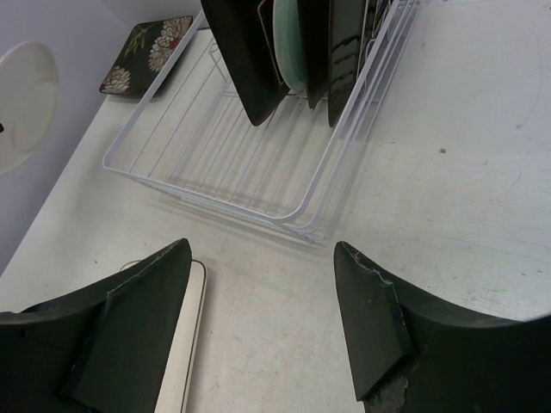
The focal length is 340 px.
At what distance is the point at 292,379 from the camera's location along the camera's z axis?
13.52 inches

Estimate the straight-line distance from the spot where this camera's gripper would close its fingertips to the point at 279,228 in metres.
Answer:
0.27

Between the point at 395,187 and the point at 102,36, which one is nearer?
the point at 395,187

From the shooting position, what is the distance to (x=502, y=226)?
0.31 meters

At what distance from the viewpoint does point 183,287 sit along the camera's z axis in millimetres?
144

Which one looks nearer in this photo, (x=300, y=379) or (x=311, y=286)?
(x=300, y=379)

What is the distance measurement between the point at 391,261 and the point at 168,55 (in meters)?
0.60

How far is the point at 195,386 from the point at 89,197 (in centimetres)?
42.2

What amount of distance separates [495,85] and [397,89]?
0.347 feet

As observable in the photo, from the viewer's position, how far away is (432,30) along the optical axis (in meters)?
0.43

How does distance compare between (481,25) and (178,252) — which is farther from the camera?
(481,25)

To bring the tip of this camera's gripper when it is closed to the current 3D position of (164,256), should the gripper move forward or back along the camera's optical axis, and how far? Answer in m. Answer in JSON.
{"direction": "back", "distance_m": 0.031}

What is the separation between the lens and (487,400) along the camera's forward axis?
0.171 feet

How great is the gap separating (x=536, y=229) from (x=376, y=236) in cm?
14.2

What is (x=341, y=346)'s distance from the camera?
1.099ft

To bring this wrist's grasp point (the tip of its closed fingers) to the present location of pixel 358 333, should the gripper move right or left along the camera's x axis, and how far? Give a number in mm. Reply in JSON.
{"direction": "right", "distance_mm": 34}

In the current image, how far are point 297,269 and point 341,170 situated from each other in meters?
0.13

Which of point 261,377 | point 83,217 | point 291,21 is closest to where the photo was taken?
point 291,21

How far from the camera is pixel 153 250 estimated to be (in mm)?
501

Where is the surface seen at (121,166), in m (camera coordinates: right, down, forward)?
(-0.285, -0.083, 0.620)

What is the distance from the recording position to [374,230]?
366 mm

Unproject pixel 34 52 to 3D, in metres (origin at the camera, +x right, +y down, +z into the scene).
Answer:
(-0.312, -0.205, 0.431)

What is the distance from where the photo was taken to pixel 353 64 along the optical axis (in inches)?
13.74

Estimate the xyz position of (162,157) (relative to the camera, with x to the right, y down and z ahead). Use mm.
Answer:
(-195, -93, 577)

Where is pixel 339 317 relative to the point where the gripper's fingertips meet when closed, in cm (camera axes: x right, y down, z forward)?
(7.2, 9.2, 19.8)

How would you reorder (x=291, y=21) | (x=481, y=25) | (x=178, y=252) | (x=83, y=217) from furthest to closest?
1. (x=83, y=217)
2. (x=481, y=25)
3. (x=291, y=21)
4. (x=178, y=252)

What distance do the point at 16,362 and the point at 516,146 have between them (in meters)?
0.41
